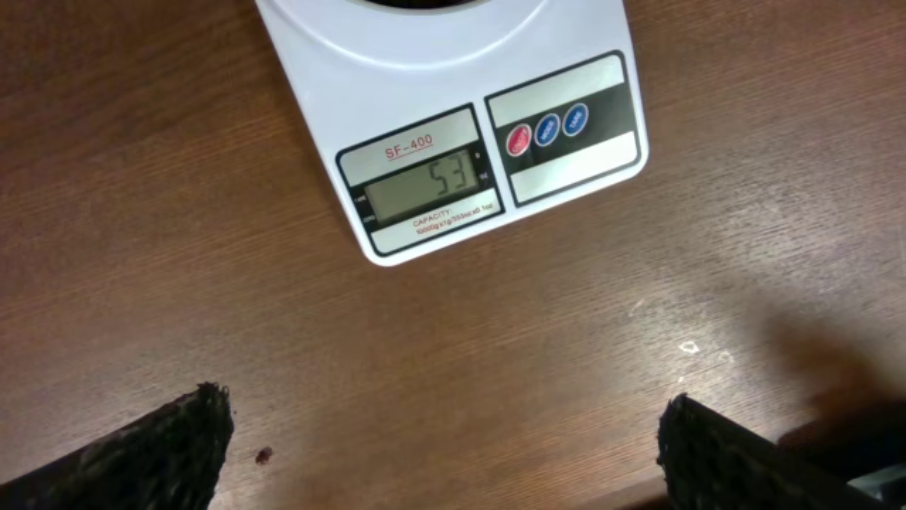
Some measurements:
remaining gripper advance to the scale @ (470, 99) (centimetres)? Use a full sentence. The remaining forward travel before the fingers are even with the scale @ (470, 99) is 15.0 cm.
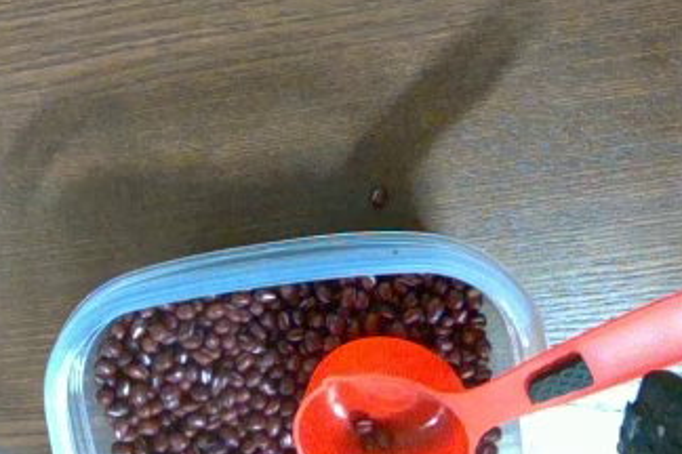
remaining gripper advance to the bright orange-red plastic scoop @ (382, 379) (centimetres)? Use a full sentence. The remaining forward travel before the fingers are even with the bright orange-red plastic scoop @ (382, 379) is 9.6 cm.
